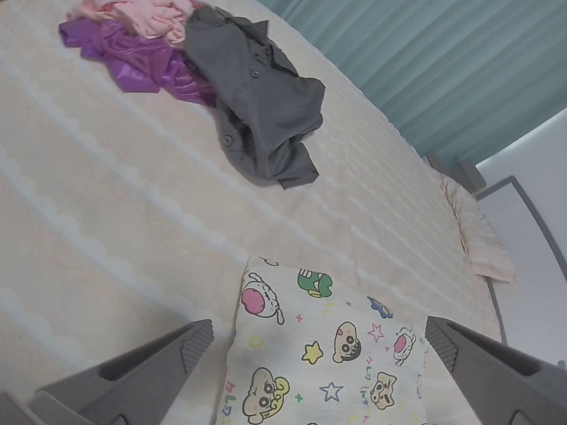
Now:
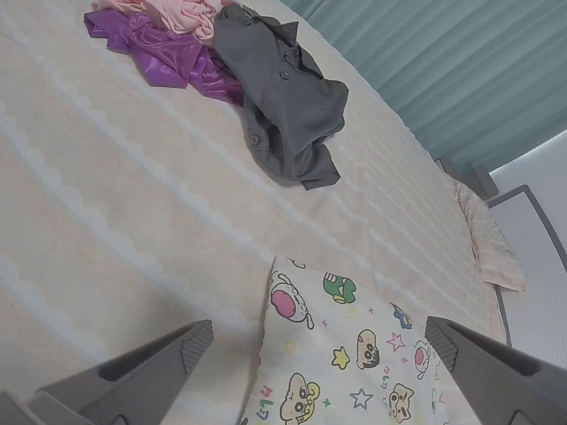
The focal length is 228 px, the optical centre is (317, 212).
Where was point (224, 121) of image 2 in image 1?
[197, 123]
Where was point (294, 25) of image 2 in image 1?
[264, 23]
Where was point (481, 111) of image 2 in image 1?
[465, 105]
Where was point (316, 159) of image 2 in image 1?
[293, 158]
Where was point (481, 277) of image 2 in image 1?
[471, 269]
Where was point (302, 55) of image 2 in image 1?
[274, 53]
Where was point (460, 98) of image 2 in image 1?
[444, 92]
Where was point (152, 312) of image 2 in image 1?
[126, 316]
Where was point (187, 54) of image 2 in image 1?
[158, 59]
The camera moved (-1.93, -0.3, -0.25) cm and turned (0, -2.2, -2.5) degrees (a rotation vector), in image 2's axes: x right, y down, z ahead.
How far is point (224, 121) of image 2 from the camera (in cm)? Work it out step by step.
Match in image 1: (197, 123)
Lens distortion: too large to triangulate
Depth by eye ≈ 28.0 cm
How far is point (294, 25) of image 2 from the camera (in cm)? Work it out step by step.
Match in image 1: (264, 23)
Lens distortion: too large to triangulate
Depth by eye ≈ 27.1 cm
